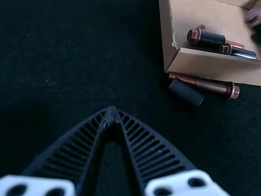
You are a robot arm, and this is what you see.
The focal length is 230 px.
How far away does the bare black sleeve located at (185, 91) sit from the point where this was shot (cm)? Roughly 21 cm.
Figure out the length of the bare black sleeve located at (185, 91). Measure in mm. Roughly 34 mm.
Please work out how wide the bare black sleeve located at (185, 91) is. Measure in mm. Roughly 13 mm.
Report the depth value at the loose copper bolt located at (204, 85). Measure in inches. Roughly 9 in.
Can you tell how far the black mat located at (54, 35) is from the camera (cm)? Roughly 23 cm.
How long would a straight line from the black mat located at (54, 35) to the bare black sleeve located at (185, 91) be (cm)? Roughly 14 cm.
